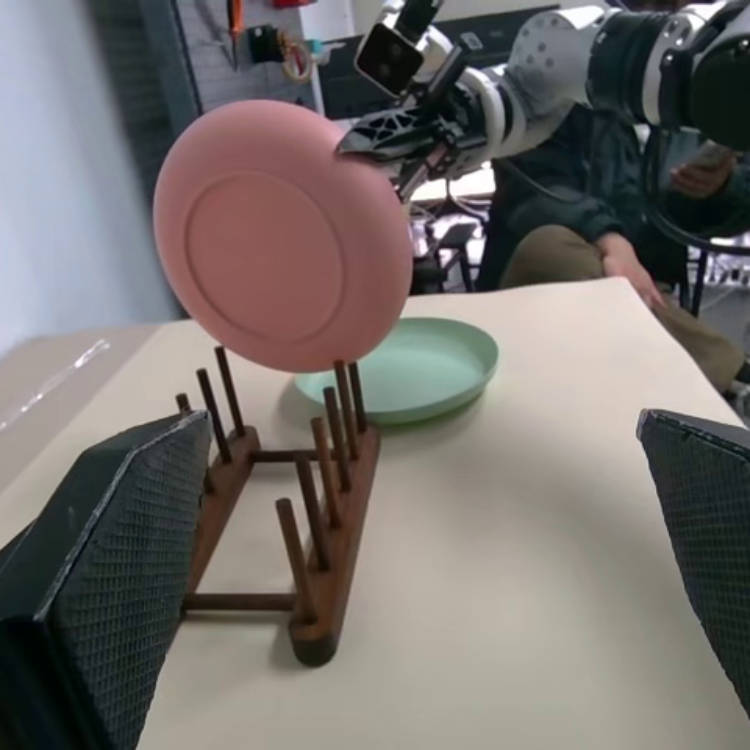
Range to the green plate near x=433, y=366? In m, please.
It's 0.580 m away.

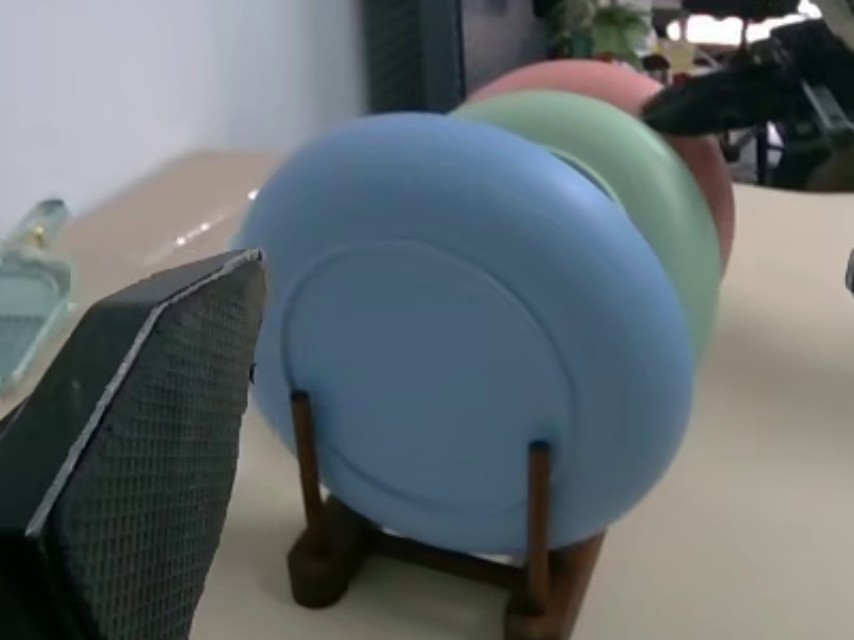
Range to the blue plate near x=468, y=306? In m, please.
It's 0.276 m away.

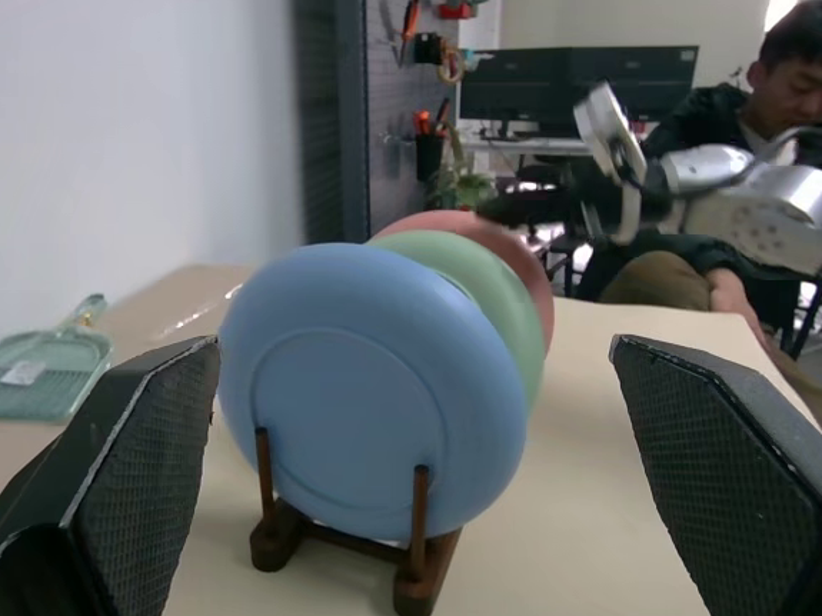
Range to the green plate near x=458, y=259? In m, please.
It's 0.339 m away.

